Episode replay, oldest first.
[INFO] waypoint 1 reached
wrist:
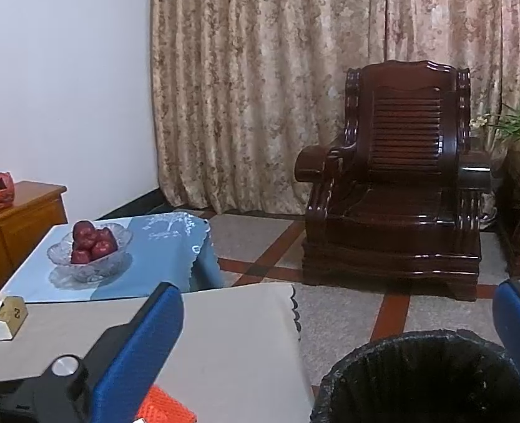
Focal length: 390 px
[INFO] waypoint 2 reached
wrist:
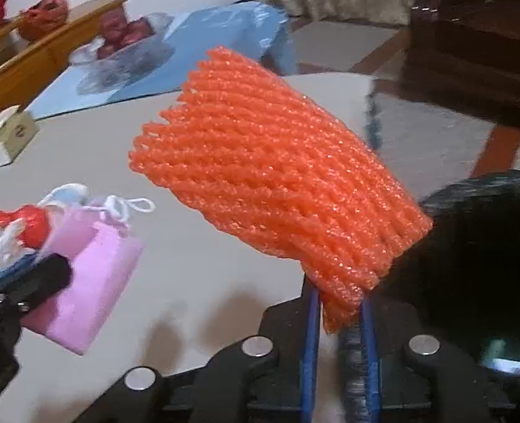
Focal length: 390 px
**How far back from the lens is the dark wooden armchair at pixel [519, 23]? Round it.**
Around 1.0 metres

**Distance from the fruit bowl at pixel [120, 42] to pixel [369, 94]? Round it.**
Around 0.6 metres

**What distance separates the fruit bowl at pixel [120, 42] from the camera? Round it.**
Around 0.8 metres

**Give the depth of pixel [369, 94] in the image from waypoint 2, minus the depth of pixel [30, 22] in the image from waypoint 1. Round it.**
-1.2 metres

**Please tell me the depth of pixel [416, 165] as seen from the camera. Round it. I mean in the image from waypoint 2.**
Around 1.1 metres

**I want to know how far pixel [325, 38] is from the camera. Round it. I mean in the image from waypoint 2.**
Around 2.0 metres

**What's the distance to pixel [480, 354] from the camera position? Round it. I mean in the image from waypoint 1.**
Around 0.5 metres

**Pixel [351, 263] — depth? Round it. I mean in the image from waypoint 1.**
Around 1.7 metres

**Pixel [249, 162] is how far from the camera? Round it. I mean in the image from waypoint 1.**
Around 2.7 metres

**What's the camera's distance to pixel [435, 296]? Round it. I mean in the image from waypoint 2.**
Around 0.3 metres

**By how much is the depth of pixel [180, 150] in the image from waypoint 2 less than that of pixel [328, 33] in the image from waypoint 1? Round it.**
2.0 metres

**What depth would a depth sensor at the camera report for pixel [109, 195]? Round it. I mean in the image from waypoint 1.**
Around 2.6 metres

